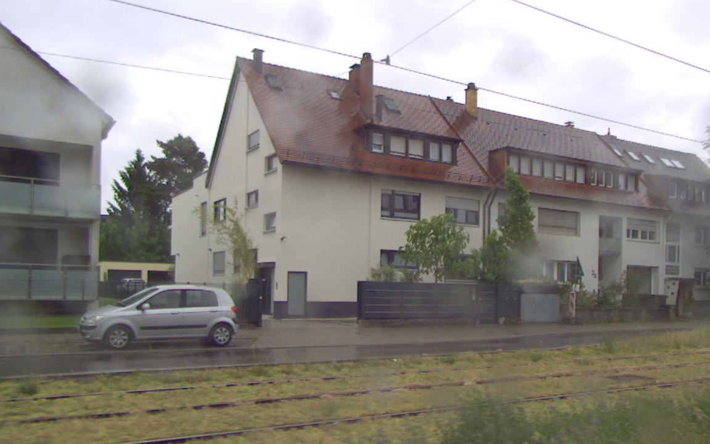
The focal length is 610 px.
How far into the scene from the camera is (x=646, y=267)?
1535 inches

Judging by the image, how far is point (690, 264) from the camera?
4058 cm

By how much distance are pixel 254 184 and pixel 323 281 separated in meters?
5.69

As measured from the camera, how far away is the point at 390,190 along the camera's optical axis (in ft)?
94.9

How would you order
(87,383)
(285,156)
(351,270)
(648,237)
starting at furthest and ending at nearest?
(648,237), (351,270), (285,156), (87,383)

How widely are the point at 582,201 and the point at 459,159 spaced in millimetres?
8824

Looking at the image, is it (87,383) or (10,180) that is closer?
(87,383)

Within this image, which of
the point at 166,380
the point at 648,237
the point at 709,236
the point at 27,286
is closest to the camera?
the point at 166,380

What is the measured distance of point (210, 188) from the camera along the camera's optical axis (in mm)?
34597

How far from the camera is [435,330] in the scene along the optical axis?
20.1 m

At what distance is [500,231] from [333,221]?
24.7 ft

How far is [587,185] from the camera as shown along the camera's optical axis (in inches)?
1412

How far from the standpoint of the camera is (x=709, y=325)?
19.9 meters

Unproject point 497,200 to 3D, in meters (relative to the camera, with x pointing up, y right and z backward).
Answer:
(0.98, 6.86, -29.26)

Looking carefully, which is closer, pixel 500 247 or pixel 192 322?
pixel 192 322

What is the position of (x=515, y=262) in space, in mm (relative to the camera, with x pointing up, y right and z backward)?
(-1785, 7367, -27674)

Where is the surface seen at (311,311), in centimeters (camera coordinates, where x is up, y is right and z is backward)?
(-379, -191, -2634)

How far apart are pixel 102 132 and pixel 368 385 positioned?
19518 millimetres

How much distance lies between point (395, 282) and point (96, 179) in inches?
465

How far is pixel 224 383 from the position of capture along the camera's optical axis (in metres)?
9.17

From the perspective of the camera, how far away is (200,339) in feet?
51.0

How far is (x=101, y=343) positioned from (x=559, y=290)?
846 inches

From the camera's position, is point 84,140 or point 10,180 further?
point 84,140
